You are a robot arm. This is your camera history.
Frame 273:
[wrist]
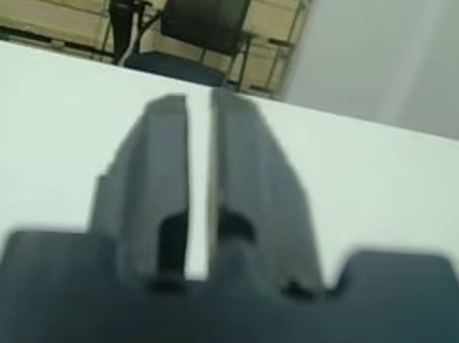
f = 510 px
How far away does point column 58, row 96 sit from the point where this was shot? 1.6 ft
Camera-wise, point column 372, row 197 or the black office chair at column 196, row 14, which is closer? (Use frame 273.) Point column 372, row 197
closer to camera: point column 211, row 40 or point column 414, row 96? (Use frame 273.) Point column 211, row 40
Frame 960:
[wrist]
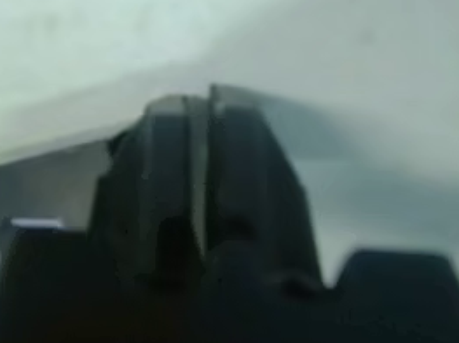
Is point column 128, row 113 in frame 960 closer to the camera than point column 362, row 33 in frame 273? Yes
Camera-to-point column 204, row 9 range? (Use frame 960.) 0.3 ft
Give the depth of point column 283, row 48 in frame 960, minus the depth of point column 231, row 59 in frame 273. -8.5 ft
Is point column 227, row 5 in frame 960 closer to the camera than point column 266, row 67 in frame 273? Yes
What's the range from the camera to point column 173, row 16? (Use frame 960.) 0.4 ft
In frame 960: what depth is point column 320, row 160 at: 0.4 ft
